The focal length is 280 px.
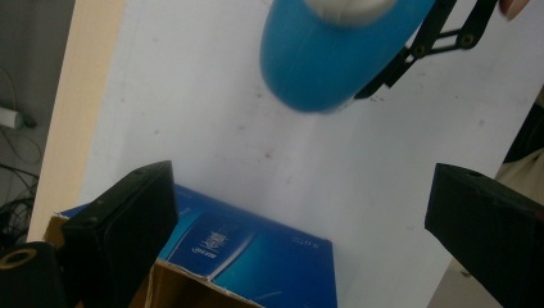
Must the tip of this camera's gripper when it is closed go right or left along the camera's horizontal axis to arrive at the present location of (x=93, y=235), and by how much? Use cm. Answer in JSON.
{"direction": "left", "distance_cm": 4.7}

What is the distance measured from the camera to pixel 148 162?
0.39 meters

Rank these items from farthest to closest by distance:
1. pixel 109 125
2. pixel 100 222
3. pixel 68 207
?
pixel 68 207 > pixel 109 125 > pixel 100 222

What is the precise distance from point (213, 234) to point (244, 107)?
0.527ft

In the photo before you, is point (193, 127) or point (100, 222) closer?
point (100, 222)

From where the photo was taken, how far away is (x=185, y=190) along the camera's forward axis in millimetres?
368

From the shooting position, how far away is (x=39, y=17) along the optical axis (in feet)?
3.71

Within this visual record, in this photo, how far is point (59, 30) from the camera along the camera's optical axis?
112.9 centimetres

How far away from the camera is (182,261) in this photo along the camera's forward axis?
0.23 m

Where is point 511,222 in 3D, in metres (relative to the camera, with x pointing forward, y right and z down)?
(0.064, 0.055, 0.016)

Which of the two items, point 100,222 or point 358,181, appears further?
point 358,181

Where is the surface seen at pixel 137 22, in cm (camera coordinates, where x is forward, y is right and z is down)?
(36.4, -17.7, -17.4)

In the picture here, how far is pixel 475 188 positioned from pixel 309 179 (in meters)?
0.28

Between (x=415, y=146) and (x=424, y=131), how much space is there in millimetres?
21

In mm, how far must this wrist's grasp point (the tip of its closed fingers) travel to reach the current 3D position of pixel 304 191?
249

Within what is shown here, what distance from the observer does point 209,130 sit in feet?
1.20

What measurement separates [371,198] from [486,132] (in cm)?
15.1

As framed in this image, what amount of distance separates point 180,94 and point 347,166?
9.26 inches

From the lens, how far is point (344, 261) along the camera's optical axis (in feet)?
1.19

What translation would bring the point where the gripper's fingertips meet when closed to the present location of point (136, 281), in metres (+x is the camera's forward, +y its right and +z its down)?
(-0.041, -0.045, 0.026)

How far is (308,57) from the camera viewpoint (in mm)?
152

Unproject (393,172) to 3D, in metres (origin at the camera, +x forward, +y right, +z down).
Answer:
(0.339, 0.148, 0.022)

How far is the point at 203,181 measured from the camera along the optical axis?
37.6 centimetres

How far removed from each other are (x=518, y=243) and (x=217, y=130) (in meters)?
0.33

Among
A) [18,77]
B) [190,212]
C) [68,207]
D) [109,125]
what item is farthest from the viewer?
[18,77]

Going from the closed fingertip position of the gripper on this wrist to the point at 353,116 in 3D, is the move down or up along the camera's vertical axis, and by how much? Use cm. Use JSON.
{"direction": "up", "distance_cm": 5.4}

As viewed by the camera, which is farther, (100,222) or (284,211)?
(284,211)
